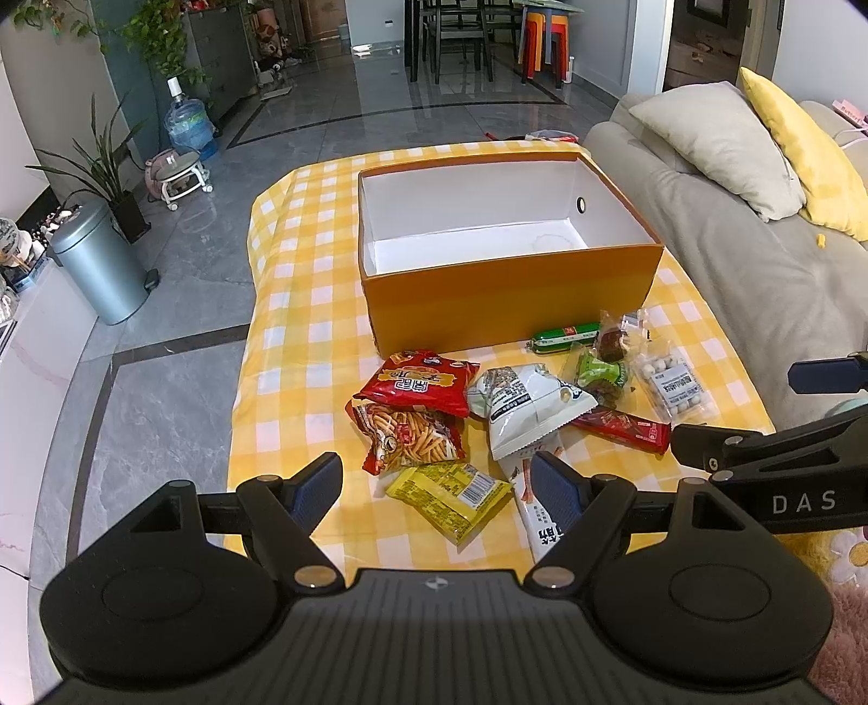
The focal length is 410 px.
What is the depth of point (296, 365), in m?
0.417
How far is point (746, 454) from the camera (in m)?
0.102
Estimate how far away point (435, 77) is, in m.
2.360
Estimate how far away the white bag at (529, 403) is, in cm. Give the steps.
Actual size ~ 6.3 cm
Endpoints: (508, 367), (548, 435)
Size in the image = sqrt((548 - 508)**2 + (435 - 367)**2) = 79 px
Distance from the camera = focal length * actual size / size in the image = 410 * 6.3 / 79 = 32.7 cm
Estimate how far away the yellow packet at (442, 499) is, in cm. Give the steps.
Actual size ~ 5.8 cm
Endpoints: (427, 521), (469, 465)
Size in the image = sqrt((469 - 427)**2 + (521 - 465)**2) = 70 px
Distance from the camera = focal length * actual size / size in the image = 410 * 5.8 / 70 = 34.0 cm
